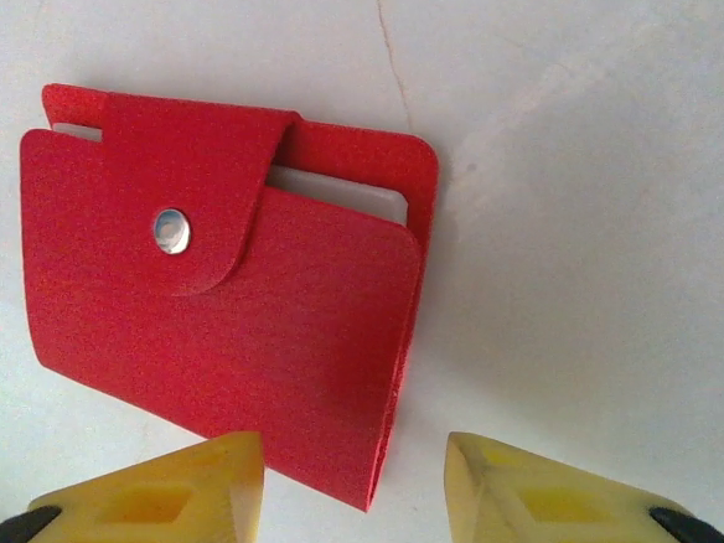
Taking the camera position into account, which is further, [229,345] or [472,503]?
[229,345]

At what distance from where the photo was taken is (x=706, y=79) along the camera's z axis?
8.2 centimetres

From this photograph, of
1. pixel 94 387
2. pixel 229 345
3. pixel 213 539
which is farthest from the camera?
pixel 94 387

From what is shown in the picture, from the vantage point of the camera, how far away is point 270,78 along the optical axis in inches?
4.35

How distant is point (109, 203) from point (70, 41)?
0.05 metres

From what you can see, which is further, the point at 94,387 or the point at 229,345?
the point at 94,387

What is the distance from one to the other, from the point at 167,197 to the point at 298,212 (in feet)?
0.10

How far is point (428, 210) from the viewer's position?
10.0 centimetres

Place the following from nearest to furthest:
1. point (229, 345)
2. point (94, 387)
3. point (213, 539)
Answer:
1. point (213, 539)
2. point (229, 345)
3. point (94, 387)

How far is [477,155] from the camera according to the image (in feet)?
0.32

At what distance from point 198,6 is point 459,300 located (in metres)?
0.09

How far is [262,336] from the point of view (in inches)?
4.28

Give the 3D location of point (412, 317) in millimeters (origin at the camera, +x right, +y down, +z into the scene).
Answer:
(11, 10, 104)

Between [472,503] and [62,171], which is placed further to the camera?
[62,171]

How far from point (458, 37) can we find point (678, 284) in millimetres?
62

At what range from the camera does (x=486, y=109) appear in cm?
9.5

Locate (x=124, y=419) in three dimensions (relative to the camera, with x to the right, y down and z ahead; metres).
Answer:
(-0.076, 0.048, 0.152)

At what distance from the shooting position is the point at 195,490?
6.8cm

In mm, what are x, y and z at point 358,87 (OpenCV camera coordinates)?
(-1, -39, 104)

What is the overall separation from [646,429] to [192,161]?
10.7 centimetres

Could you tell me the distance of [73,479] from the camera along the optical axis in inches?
6.66

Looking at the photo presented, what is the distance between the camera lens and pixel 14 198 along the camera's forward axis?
0.15m
